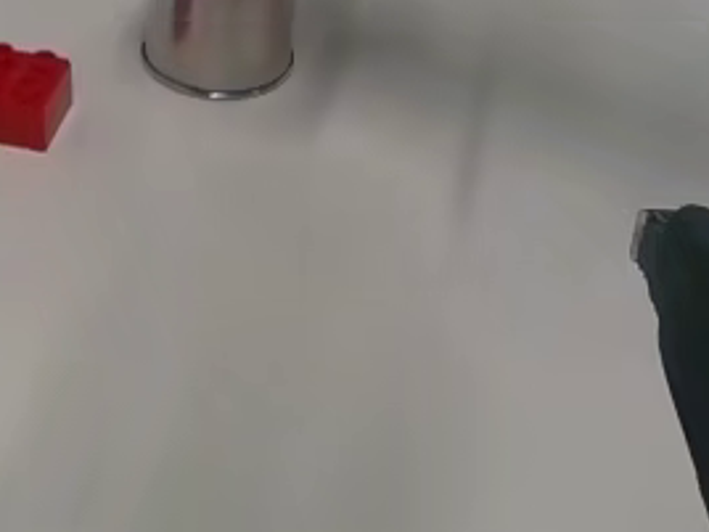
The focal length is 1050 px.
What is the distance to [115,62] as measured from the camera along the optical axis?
0.372 meters

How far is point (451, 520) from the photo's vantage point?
255mm

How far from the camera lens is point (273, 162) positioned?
1.127 feet

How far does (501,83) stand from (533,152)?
40 millimetres

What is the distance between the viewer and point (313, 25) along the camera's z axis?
409 millimetres

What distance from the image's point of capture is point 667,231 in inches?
3.98

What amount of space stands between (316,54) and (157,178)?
97 millimetres

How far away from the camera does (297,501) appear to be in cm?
25.2

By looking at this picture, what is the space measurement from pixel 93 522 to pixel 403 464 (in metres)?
0.075

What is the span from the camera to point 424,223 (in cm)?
33.3

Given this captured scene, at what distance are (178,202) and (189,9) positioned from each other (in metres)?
0.072

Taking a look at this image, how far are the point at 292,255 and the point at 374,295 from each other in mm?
27

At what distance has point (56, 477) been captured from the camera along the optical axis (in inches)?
9.68

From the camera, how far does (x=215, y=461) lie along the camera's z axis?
256 millimetres

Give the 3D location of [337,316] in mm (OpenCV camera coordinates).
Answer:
(-5, 14, 298)

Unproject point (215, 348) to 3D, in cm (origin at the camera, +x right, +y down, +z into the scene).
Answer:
(-3.8, 2.2, 28.2)

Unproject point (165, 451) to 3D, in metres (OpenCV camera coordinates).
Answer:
(-0.046, 0.045, 0.256)
